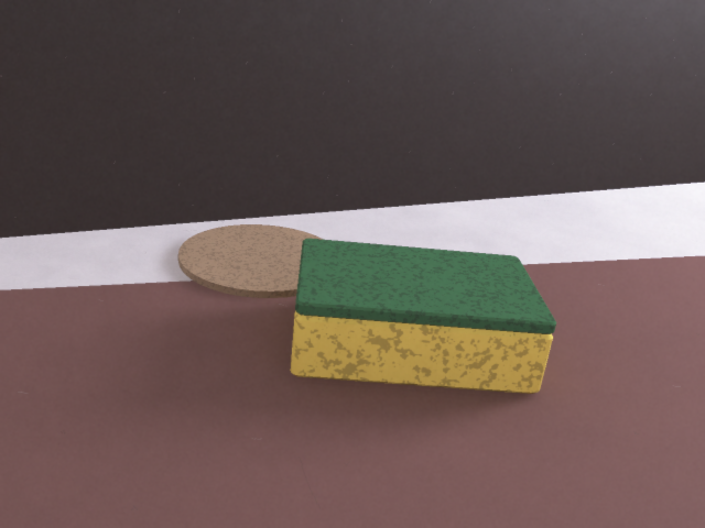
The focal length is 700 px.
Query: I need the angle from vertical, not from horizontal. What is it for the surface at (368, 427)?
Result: 90°
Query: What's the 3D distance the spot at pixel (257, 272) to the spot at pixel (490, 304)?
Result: 14 cm
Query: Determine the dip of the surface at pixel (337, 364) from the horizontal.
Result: 90°
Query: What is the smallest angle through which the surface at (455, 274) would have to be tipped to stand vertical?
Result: 90°
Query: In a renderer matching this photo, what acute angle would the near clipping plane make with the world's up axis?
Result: 24°
